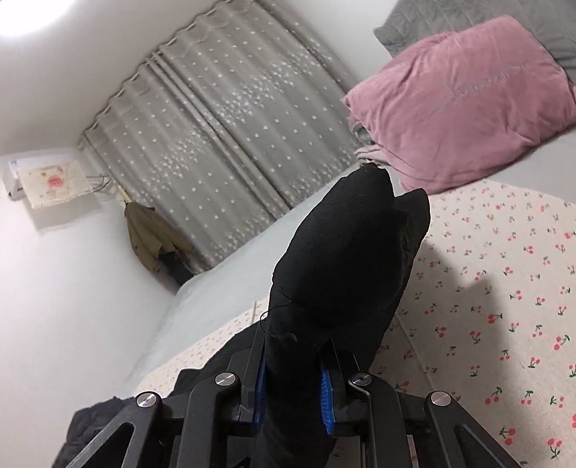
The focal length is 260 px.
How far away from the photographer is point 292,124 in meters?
2.388

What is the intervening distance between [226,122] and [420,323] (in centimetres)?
250.0

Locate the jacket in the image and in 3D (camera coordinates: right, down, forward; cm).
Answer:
(348, 269), at (2.1, 1.2, 8.7)

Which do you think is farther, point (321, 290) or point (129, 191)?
point (129, 191)

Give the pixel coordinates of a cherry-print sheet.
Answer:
(526, 303)

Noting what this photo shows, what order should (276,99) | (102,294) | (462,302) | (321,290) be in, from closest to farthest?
(321,290) < (462,302) < (102,294) < (276,99)

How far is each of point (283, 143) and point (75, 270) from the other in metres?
2.140

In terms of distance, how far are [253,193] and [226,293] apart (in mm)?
1761

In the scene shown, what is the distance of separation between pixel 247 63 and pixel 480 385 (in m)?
2.827

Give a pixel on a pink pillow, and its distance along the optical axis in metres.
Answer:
(463, 99), 0.418 metres

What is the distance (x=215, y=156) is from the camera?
7.791 feet

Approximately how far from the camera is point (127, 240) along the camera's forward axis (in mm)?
2151

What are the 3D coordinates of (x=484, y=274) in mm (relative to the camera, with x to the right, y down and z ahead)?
(235, 42, 244)

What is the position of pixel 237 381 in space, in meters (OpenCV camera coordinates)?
(-0.016, 0.046, 0.071)

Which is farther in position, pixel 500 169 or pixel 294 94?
pixel 294 94

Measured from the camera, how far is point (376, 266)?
0.295 feet

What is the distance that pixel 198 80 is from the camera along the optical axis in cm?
219.1

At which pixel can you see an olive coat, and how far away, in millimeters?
[148, 235], 2098 millimeters

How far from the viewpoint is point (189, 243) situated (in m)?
2.523

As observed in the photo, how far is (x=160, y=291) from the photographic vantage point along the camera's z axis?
210.7cm

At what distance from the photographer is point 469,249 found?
0.293 metres
